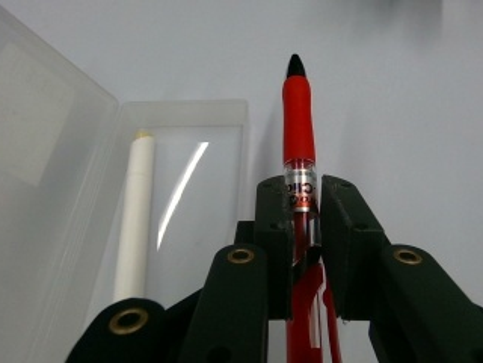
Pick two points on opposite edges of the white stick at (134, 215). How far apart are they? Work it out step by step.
Real span ~ 1.2 cm
Endpoints: (122, 215), (148, 217)
Span in pixels = sqrt((148 - 122)**2 + (217 - 215)**2) = 26 px
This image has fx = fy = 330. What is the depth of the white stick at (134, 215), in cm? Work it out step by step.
Distance = focal length * real span / span in pixels = 330 * 1.2 / 26 = 15.2 cm
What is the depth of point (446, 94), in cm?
20.1
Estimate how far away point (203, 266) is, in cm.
15.5
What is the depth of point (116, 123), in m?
0.19
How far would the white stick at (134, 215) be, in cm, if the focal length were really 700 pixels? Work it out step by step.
Distance = focal length * real span / span in pixels = 700 * 1.2 / 26 = 32.3 cm
